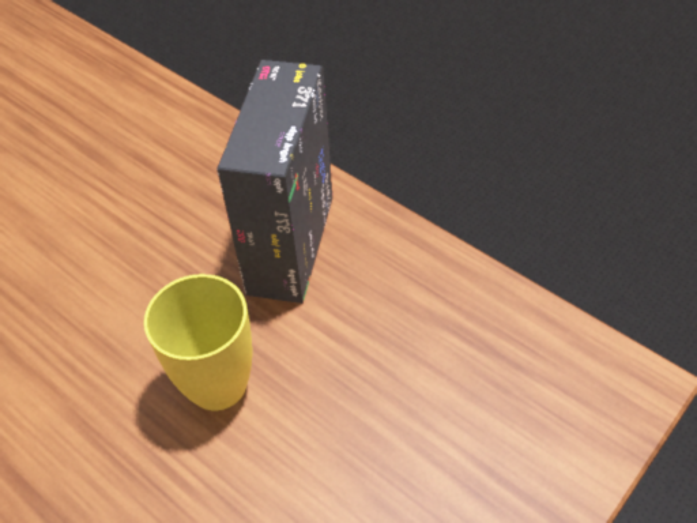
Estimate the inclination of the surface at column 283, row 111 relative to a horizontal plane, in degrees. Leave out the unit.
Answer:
0
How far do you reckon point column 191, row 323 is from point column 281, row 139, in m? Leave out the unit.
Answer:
0.11
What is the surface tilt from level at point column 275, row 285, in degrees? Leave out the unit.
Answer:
90
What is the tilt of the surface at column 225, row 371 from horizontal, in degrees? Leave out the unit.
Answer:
87
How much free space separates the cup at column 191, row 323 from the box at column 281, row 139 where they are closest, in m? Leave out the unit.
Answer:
0.04
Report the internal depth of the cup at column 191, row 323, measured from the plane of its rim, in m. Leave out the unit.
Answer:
0.06
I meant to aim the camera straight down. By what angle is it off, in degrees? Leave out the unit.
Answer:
38
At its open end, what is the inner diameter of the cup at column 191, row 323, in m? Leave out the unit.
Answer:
0.05
